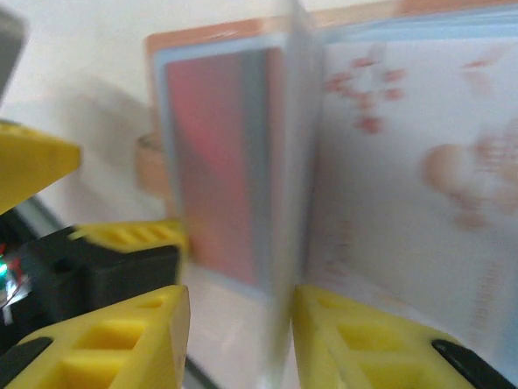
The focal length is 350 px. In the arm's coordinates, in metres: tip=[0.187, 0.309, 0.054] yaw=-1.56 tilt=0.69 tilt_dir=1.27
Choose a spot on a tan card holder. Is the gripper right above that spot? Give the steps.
Tan card holder: pixel (220, 34)
Spot straight below the gripper: (301, 254)
Error right in the image: about -0.038 m
Error up in the image: about 0.074 m
Image right, in the arm's axes = (cos(yaw), sin(yaw)) = (cos(-1.56), sin(-1.56)) = (0.011, -1.000)
Image up, in the arm's axes = (-sin(yaw), cos(yaw)) = (1.000, 0.011)
Move = error right * image right + error up * image up = -0.038 * (0.011, -1.000) + 0.074 * (1.000, 0.011) = (0.074, 0.039) m
New position = tip + move = (0.187, 0.309) + (0.074, 0.039) = (0.261, 0.348) m
Distance to move = sqrt(0.074^2 + 0.039^2) = 0.084 m
Lined up (within 0.02 m)? 0.084 >= 0.02, so no
